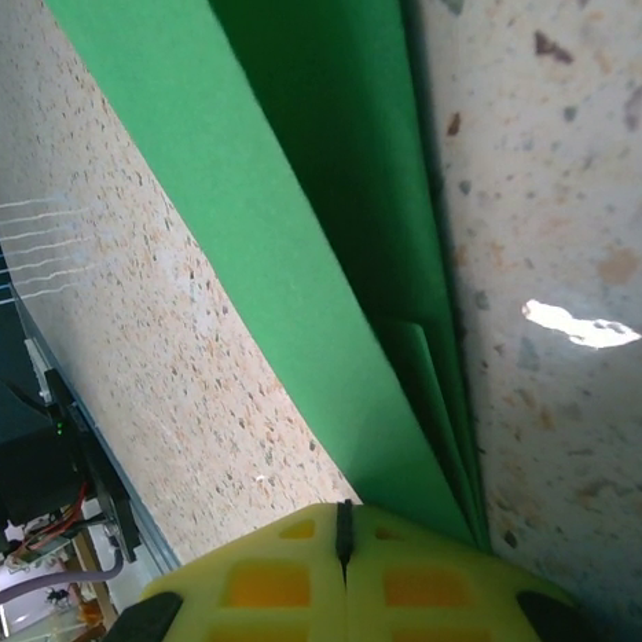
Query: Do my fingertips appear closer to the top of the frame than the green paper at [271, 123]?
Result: No
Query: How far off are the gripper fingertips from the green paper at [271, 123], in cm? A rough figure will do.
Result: Approximately 7 centimeters
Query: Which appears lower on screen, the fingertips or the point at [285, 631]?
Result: The point at [285, 631]
